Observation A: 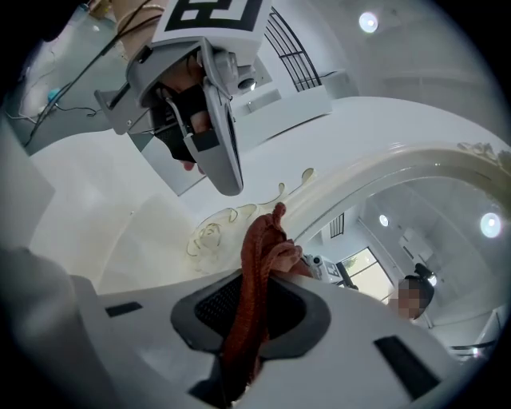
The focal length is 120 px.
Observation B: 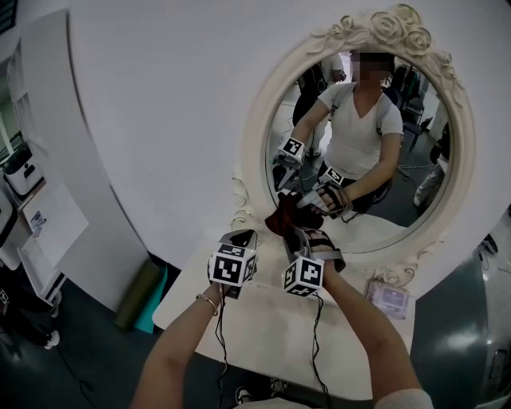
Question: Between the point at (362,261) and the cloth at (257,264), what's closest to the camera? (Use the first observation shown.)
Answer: cloth at (257,264)

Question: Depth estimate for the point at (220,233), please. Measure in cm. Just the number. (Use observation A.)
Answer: 21.1

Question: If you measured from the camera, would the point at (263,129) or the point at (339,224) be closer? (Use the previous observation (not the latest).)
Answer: point at (263,129)

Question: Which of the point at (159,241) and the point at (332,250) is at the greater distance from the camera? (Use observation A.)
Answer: point at (332,250)

